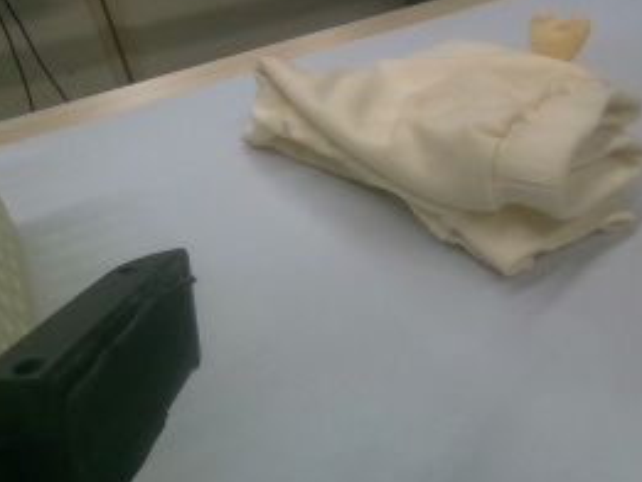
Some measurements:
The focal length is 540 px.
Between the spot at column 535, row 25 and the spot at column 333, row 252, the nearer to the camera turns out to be the spot at column 333, row 252.
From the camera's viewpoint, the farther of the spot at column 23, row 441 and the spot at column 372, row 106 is the spot at column 372, row 106.
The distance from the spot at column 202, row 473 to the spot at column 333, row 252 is 11.1 centimetres.
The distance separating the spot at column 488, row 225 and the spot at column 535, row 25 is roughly 16.1 centimetres.
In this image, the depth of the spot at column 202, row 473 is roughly 17.2 centimetres.
